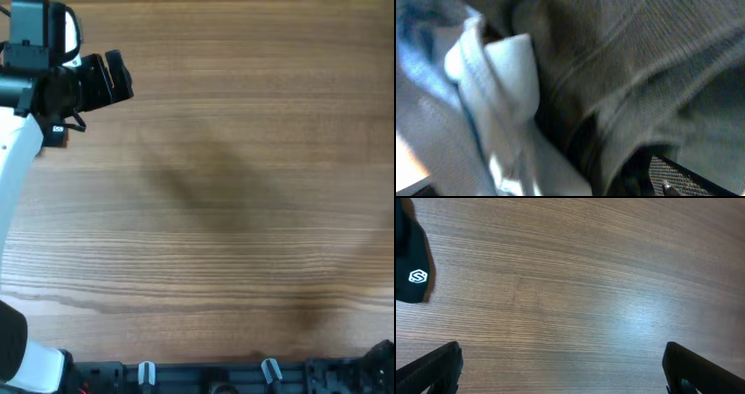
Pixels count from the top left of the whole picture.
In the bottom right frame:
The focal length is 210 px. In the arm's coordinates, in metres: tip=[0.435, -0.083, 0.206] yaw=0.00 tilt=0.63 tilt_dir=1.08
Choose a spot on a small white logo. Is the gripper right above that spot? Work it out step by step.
Small white logo: pixel (418, 277)
Going straight down, the gripper lands at: (513, 314)
Error right in the image ≈ -0.117 m
Error up in the image ≈ 0.048 m
Image right, in the arm's axes = (cos(yaw), sin(yaw)) = (cos(0.00), sin(0.00)) = (1.000, 0.000)
Image up, in the arm's axes = (-sin(yaw), cos(yaw)) = (0.000, 1.000)
Move = error right × image right + error up × image up = -0.117 × (1.000, 0.000) + 0.048 × (0.000, 1.000) = (-0.117, 0.048) m
Target = tip + move = (0.435, -0.083) + (-0.117, 0.048) = (0.318, -0.035) m
Distance to move = √((-0.117)² + 0.048²) = 0.126 m
Lined up (within 0.02 m)? 0.126 ≥ 0.02, so no
